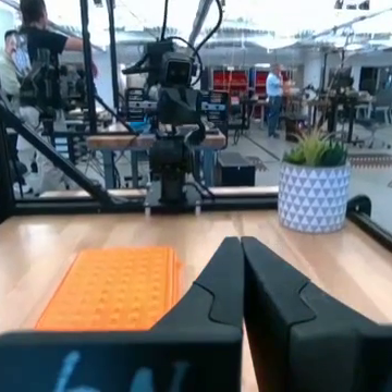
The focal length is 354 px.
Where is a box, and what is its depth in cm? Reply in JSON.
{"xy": [114, 285], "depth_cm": 37.7}
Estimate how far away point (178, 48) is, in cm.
62.6
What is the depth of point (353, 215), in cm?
71.4
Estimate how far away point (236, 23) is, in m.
4.478
